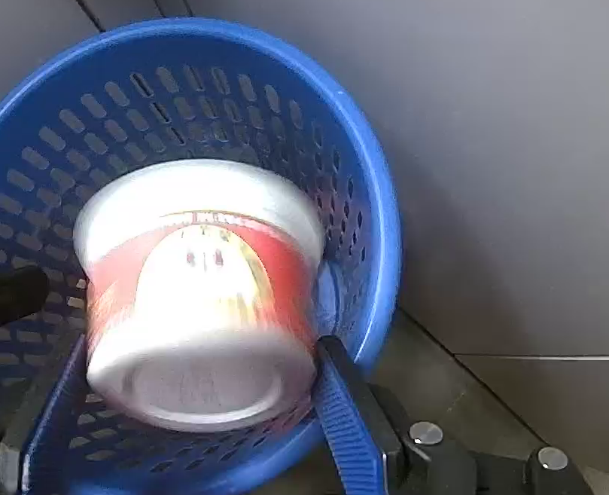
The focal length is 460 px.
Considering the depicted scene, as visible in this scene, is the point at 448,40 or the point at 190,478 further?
the point at 190,478

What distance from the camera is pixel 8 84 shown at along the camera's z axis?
0.256 m

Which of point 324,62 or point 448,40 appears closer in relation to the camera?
point 448,40

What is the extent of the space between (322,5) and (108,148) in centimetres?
19.2

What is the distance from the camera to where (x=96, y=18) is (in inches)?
11.22

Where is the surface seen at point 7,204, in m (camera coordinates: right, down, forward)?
(-0.190, -0.026, 0.254)

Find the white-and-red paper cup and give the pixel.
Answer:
(202, 289)

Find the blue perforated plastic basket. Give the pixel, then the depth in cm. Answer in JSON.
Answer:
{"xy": [371, 221], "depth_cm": 18.6}

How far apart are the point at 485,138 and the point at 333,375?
137 millimetres

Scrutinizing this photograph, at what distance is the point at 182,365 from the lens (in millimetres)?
88

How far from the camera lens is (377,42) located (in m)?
0.188

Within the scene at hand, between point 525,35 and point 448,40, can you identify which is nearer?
point 525,35

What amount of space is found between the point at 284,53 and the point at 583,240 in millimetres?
162

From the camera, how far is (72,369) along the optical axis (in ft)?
0.292

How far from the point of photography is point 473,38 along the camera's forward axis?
0.144 m

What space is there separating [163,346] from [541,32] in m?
0.135

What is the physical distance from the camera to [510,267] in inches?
10.63

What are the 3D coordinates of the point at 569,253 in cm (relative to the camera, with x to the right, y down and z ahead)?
(13.2, 0.5, 20.2)

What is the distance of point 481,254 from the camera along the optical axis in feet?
0.948
